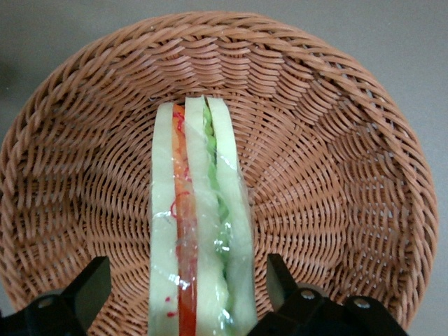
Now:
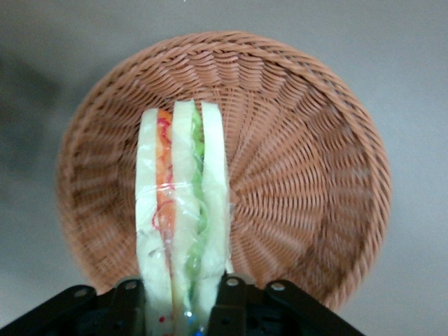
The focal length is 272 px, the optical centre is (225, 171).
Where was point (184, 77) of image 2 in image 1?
[176, 72]
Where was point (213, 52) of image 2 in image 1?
[218, 39]
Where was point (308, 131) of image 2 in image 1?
[329, 154]
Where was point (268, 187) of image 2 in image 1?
[274, 221]
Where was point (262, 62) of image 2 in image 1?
[281, 60]
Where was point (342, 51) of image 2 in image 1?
[376, 59]
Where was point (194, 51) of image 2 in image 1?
[192, 36]
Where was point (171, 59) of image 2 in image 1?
[161, 44]
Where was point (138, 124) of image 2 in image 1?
[114, 127]
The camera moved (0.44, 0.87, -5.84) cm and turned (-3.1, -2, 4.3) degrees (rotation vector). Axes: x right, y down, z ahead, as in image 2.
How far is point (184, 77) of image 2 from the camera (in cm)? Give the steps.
Match in image 1: (176, 72)
Lens distortion: small
Without the rotation = (176, 72) rotated by (3.1, 2, -4.3) degrees = (177, 59)
Disparity in y = 59 - 77 = -18 px
Pixels from centre = 59 - 171 = -112 px
Depth = (focal length * move down - pixels from centre * move ahead) / disparity = (272 * 0.87 - (-112) * (-5.84)) / (-18) = (236.64 - 654.08) / (-18) = -417.44 / (-18) = 23.2 cm
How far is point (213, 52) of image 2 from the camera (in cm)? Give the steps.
Match in image 1: (218, 39)
Lens distortion: small
Without the rotation = (218, 39) rotated by (3.1, 2, -4.3) degrees = (217, 21)
Disparity in y = 21 - 52 = -31 px
Pixels from centre = 21 - 171 = -150 px
Depth = (focal length * move down - pixels from centre * move ahead) / disparity = (272 * 0.87 - (-150) * (-5.84)) / (-31) = (236.64 - 876) / (-31) = -639.36 / (-31) = 20.6 cm
